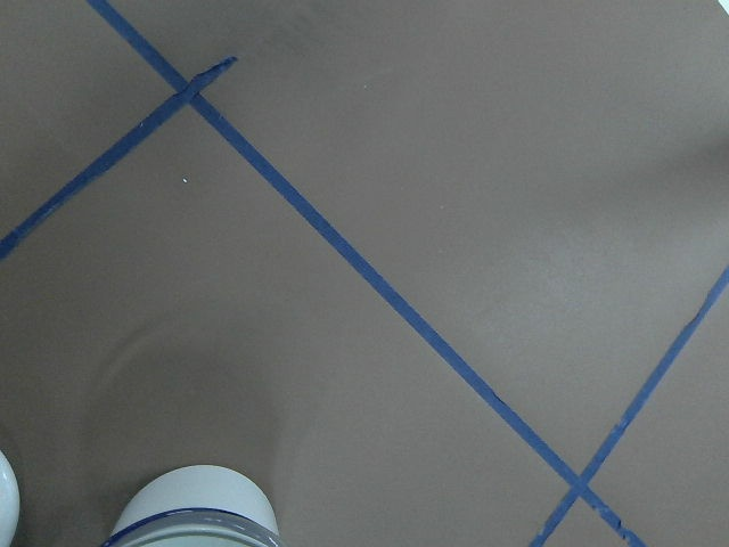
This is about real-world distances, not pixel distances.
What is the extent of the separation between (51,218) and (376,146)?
0.706 ft

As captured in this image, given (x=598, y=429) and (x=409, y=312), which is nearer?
(x=409, y=312)

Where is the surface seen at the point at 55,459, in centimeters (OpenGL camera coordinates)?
(-18.6, -11.1, -31.7)

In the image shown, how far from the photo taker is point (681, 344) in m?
0.432

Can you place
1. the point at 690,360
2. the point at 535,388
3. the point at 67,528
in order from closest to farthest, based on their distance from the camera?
the point at 67,528 < the point at 535,388 < the point at 690,360

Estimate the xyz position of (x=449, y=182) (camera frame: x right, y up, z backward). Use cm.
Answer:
(6.2, 6.8, -38.9)

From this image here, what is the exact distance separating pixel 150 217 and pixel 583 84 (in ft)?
1.129

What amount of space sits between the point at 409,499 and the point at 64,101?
346mm

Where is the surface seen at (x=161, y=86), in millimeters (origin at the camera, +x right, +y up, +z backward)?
(-133, 124, -345)

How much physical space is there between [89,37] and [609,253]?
1.324 feet

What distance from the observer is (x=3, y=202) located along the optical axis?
31.9cm

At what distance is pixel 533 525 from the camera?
391 mm

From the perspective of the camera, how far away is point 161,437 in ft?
1.089

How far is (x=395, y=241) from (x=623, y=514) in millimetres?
277

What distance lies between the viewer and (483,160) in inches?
15.64

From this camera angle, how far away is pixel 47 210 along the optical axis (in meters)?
0.323

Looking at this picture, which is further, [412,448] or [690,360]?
[690,360]

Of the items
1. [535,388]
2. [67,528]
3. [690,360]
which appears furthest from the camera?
[690,360]

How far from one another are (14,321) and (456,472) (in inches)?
11.97

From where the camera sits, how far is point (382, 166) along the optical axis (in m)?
0.378

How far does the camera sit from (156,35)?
34.6 centimetres

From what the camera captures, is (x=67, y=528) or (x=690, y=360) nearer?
(x=67, y=528)

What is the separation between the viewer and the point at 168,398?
33.4 cm
